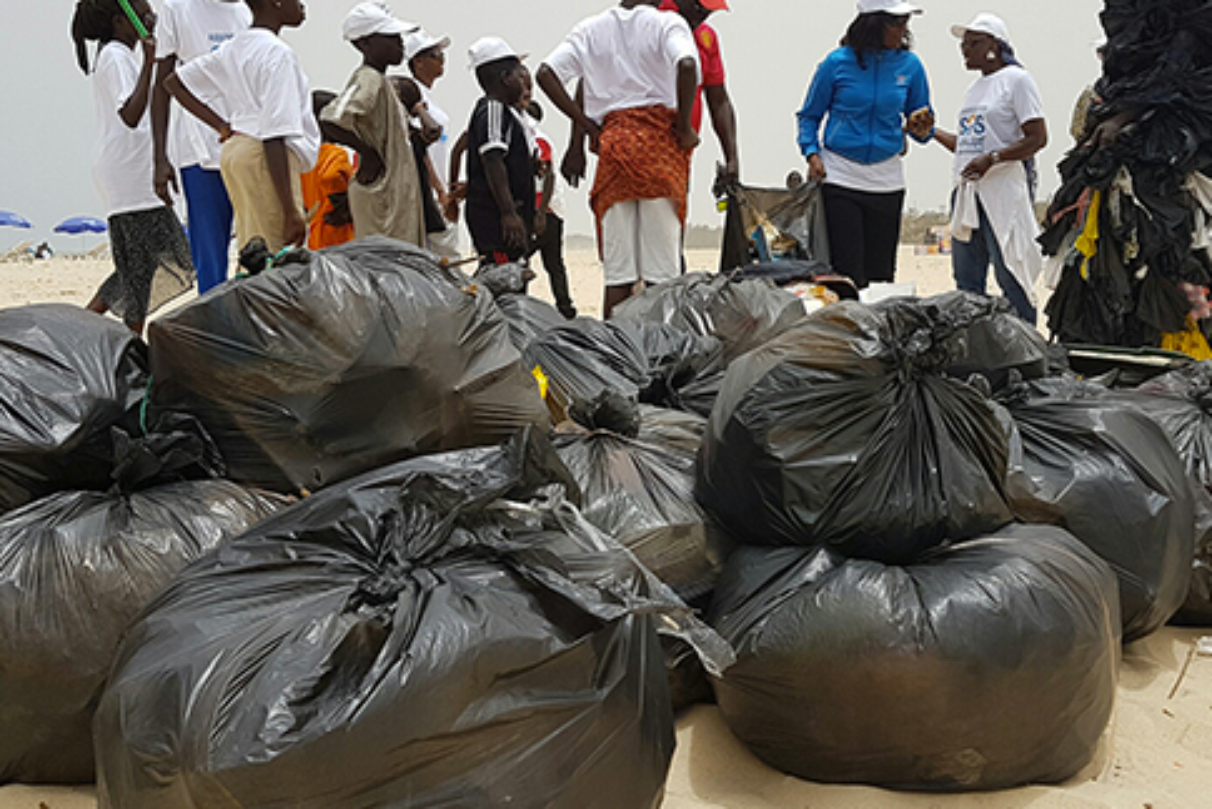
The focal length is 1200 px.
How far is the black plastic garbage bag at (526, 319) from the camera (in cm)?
328.1
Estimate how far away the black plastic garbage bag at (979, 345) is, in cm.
279.9
